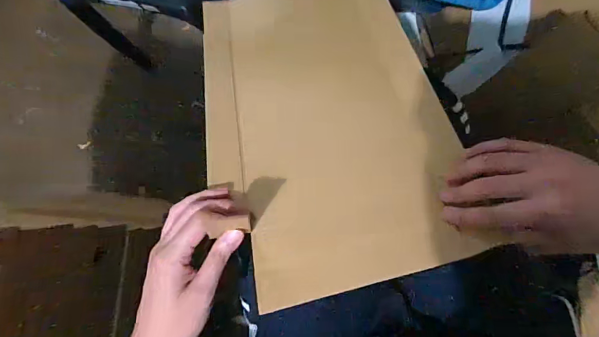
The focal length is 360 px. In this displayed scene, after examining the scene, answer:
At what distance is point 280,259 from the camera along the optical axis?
39.1cm

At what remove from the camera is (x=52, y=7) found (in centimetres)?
55.3

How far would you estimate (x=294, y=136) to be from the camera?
1.531 feet

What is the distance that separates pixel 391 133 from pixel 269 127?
15.9cm

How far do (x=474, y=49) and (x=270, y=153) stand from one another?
63.2 cm

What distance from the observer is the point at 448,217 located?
352 millimetres

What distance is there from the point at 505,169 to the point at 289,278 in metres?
0.240

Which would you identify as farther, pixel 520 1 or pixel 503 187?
pixel 520 1

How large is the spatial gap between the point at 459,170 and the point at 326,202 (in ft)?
0.488

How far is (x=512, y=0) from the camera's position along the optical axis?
28.25 inches

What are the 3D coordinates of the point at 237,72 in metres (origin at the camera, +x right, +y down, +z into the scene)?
(-0.088, -0.139, 0.525)

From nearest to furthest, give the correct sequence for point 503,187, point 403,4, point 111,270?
point 503,187
point 111,270
point 403,4

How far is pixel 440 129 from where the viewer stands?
1.276ft

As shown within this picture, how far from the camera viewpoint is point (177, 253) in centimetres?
35.5

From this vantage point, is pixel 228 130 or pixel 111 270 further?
pixel 111 270

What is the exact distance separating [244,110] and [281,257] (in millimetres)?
205

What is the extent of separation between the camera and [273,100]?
0.500 metres

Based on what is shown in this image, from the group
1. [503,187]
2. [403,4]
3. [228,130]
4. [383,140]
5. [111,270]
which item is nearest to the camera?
[503,187]

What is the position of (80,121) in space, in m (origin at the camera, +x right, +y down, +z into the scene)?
(-0.332, -0.073, 0.584)

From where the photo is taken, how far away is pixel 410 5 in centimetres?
99.8

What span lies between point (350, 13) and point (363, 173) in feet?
0.877

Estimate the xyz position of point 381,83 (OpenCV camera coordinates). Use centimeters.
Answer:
(10.9, -11.3, 46.4)

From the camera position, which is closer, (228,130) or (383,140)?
(383,140)
